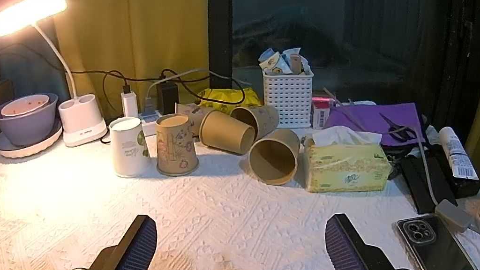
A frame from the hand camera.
Would a person carrying the tissue box at 334,167 over to the purple bowl at 27,129 have to move it toward the right or the left side of the photo?

left

If someone dragged the tissue box at 334,167 to the desk lamp, would that drag bring the object closer to the camera or farther from it?

farther

How should the white cup at 131,158 be displaced, using the camera's left/right, up/down and forward/back directions, so that it sits where the purple bowl at 27,129 is? (Unit: cm) A rough figure will do. Use signs: + is right and up and forward.

(-26, 5, 3)

